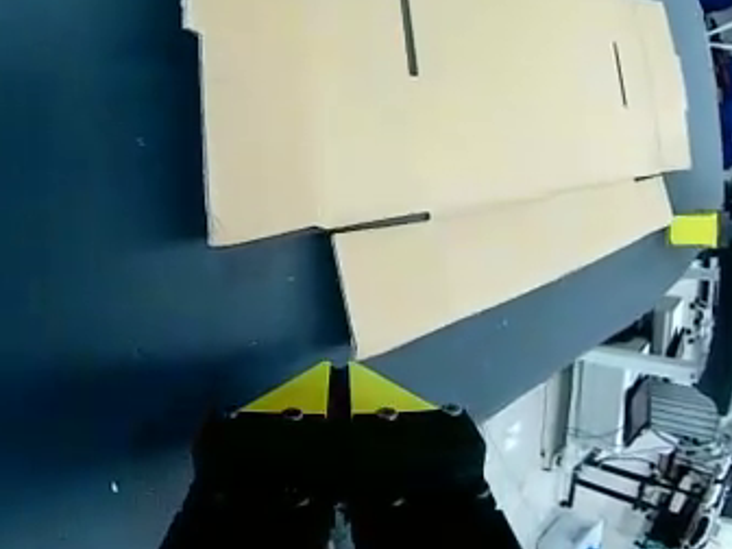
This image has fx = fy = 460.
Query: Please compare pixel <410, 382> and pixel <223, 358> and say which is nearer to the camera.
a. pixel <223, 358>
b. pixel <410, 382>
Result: a.
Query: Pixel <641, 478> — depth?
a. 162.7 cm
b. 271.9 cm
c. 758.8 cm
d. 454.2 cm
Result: a.
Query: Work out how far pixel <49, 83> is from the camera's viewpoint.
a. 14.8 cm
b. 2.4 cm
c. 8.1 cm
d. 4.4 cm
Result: c.
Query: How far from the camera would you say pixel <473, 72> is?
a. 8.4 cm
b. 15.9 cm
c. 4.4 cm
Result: b.
